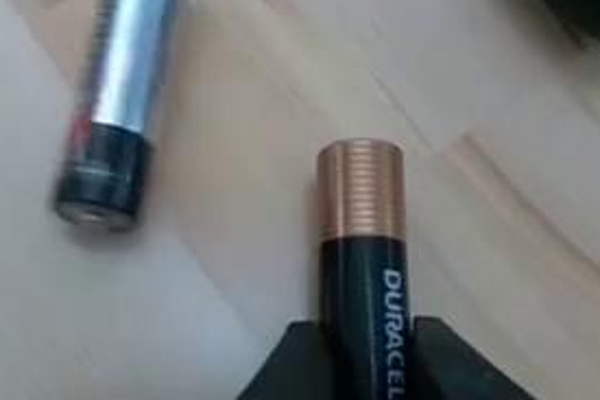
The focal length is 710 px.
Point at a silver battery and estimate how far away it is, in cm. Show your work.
Location: (116, 75)
Opposite edges: (83, 72), (158, 87)
Apparent size = √((158 - 83)² + (87 - 72)²) = 76 px
Physical size ≈ 1.2 cm
Depth = focal length × physical size / apparent size = 710 × 1.2 / 76 = 11.2 cm
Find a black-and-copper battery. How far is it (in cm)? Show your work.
Location: (365, 287)
Opposite edges: (319, 301), (406, 299)
Apparent size = √((406 - 319)² + (301 - 299)²) = 87 px
Physical size ≈ 1.3 cm
Depth = focal length × physical size / apparent size = 710 × 1.3 / 87 = 10.6 cm
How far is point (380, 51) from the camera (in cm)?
13.0
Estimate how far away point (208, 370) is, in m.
0.111
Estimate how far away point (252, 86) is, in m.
0.125
